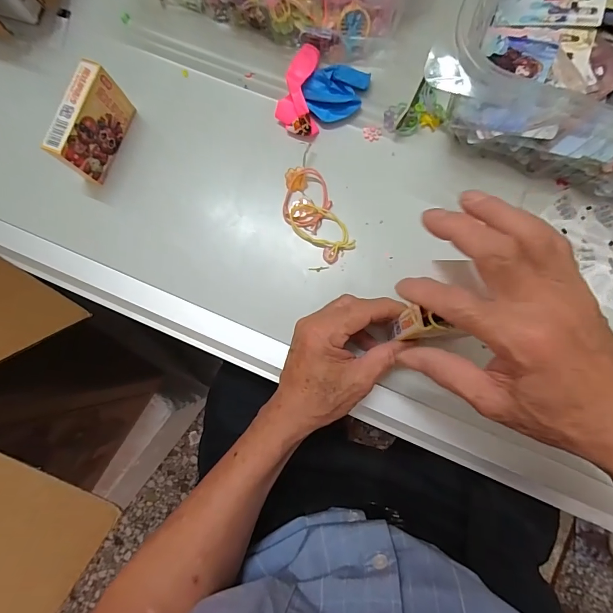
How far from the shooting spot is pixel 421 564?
0.279m

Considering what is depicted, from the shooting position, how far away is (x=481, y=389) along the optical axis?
0.747 feet

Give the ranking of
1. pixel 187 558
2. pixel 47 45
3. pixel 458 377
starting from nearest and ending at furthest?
1. pixel 458 377
2. pixel 187 558
3. pixel 47 45

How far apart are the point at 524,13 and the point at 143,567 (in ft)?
1.873

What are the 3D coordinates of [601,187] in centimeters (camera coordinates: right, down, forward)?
(27.5, -11.1, 35.1)

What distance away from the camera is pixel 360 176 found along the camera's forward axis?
38.7 centimetres

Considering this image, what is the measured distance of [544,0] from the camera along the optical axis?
0.346 m

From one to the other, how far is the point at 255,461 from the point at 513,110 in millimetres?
371

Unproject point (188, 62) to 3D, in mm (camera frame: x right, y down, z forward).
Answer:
(-128, -263, 408)

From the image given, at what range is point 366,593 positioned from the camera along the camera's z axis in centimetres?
25.4

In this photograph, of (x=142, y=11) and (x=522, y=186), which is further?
(x=142, y=11)

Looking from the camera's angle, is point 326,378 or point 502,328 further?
point 326,378

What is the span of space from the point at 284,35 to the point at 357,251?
234mm

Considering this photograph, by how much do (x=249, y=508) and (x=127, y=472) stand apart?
0.582 meters

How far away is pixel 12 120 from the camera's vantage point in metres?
0.546

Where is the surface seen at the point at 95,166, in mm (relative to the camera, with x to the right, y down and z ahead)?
(-211, -140, 378)

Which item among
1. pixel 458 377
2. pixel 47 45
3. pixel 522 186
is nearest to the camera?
pixel 458 377

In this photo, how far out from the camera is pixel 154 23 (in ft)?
1.369

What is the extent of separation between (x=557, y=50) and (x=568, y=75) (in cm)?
2.6

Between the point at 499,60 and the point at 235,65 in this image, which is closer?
the point at 499,60

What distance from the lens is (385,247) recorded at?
37.6 cm

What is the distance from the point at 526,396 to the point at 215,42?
1.489 ft

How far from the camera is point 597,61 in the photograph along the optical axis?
0.325m
